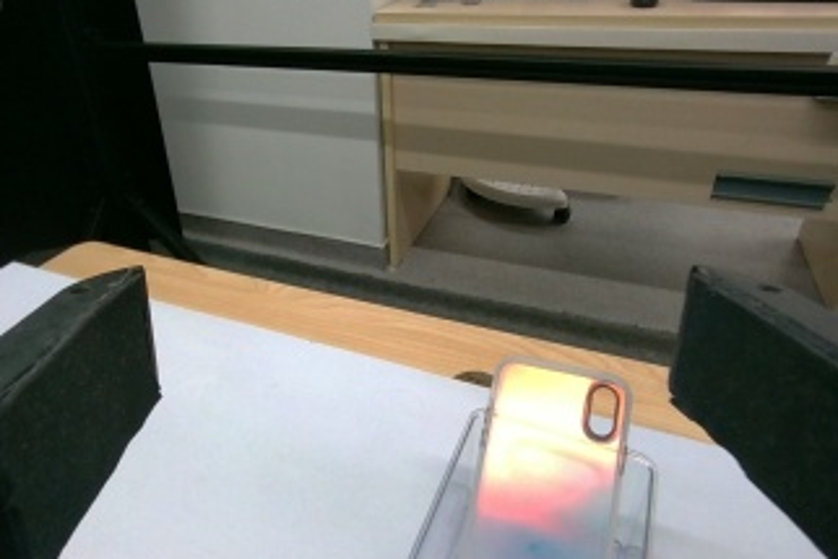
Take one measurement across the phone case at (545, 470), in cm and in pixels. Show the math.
Real size ~ 6.9 cm
Edge pixels: (482, 458), (615, 484)
Size in pixels = sqrt((615 - 482)**2 + (484 - 458)**2) = 136 px
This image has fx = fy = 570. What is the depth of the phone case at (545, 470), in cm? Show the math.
Distance from the camera = focal length * real size / size in pixels = 570 * 6.9 / 136 = 28.9 cm
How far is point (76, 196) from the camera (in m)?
1.632
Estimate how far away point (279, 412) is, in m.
0.439
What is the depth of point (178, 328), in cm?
53.8
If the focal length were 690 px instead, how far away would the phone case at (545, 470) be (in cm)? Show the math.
Distance from the camera = focal length * real size / size in pixels = 690 * 6.9 / 136 = 35.0 cm
